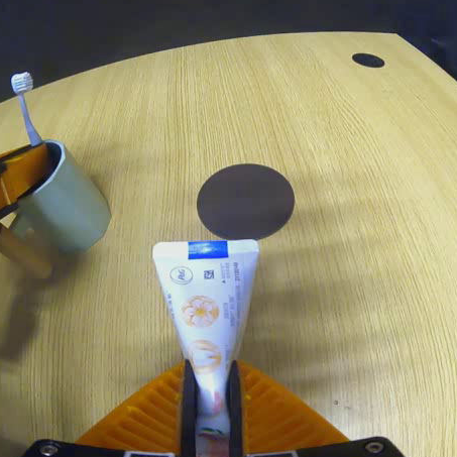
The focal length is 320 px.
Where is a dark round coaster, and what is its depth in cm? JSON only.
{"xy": [246, 193], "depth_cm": 28.4}
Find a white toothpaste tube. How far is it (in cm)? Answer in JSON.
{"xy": [206, 268], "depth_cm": 11.6}
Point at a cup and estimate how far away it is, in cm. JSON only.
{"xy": [63, 210], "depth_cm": 24.2}
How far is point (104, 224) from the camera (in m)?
0.29
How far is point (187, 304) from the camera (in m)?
0.12
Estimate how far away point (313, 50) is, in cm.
43.5
